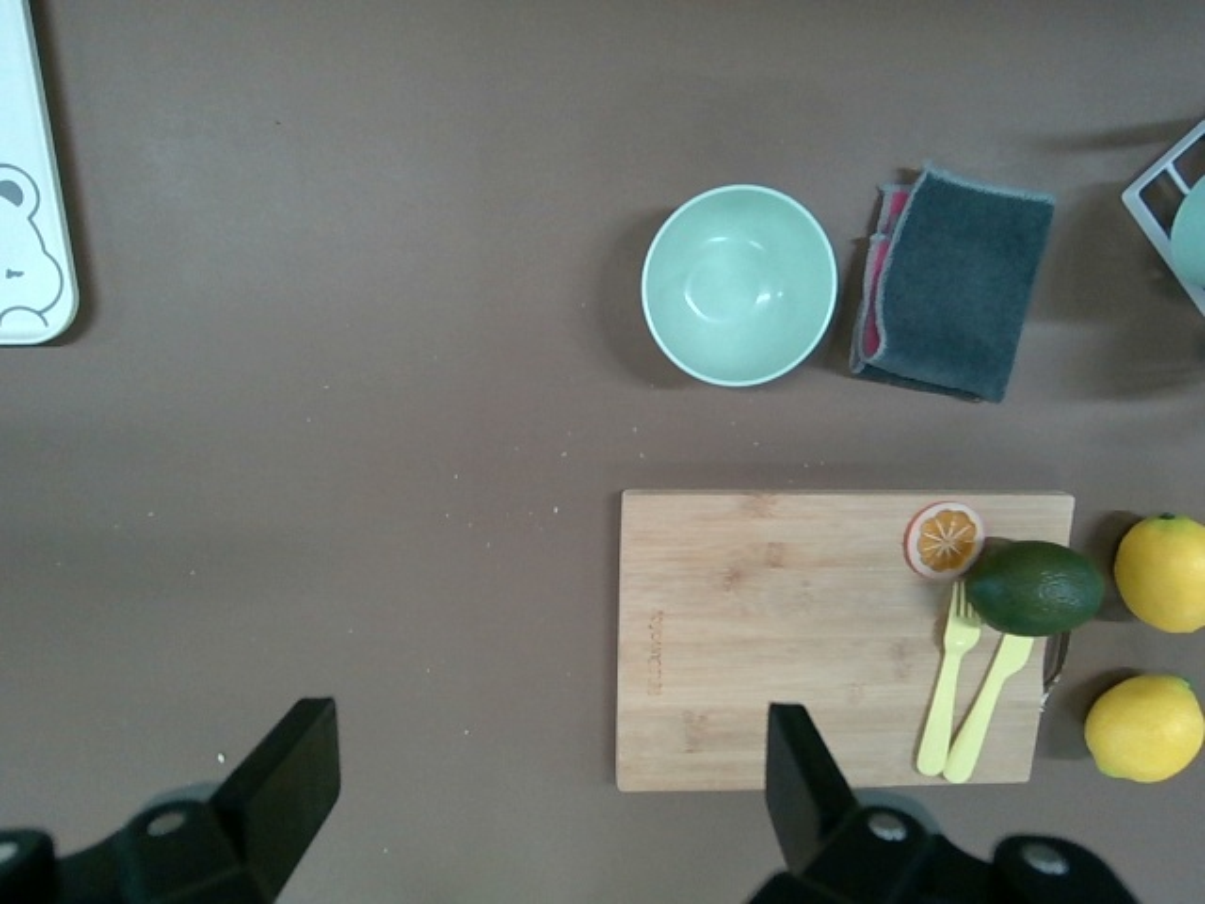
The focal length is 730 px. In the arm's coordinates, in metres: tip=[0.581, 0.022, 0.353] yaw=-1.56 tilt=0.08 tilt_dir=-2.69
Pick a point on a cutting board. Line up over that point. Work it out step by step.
Cutting board: pixel (759, 597)
Going straight down, the gripper lands at: (569, 446)
Gap right in the picture: about 0.135 m
Gap up in the picture: about -0.111 m
Picture right, in the arm's axes = (cos(yaw), sin(yaw)) = (cos(-1.56), sin(-1.56)) = (0.011, -1.000)
Picture up, in the arm's axes = (-sin(yaw), cos(yaw)) = (1.000, 0.011)
Move = gap right * picture right + gap up * picture up = 0.135 * (0.011, -1.000) + (-0.111) * (1.000, 0.011) = (-0.110, -0.136) m
Target = tip + move = (0.581, 0.022) + (-0.110, -0.136) = (0.471, -0.114) m
Distance to move = sqrt((-0.110)^2 + (-0.136)^2) = 0.175 m
Lined up before the move (within 0.02 m)? 0.175 >= 0.02, so no
